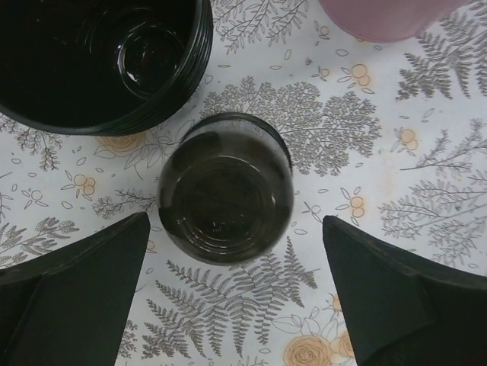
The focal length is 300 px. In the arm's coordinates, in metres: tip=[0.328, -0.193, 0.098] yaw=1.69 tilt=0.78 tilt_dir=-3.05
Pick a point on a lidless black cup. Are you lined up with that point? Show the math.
Lidless black cup: pixel (100, 68)
Going straight down, the gripper lands at: (234, 221)
Offset right in the picture ≈ -0.076 m
Offset up in the picture ≈ 0.082 m
Picture right, in the arm's axes = (cos(yaw), sin(yaw)) = (cos(1.69), sin(1.69)) = (-0.119, 0.993)
Picture up, in the arm's axes = (-sin(yaw), cos(yaw)) = (-0.993, -0.119)
Move = offset right × picture right + offset up × picture up = -0.076 × (-0.119, 0.993) + 0.082 × (-0.993, -0.119) = (-0.072, -0.085) m
New position = tip + move = (0.328, -0.193) + (-0.072, -0.085) = (0.256, -0.278) m
Distance to move = √((-0.072)² + (-0.085)²) = 0.111 m
Lined up (within 0.02 m)? 0.111 ≥ 0.02, so no
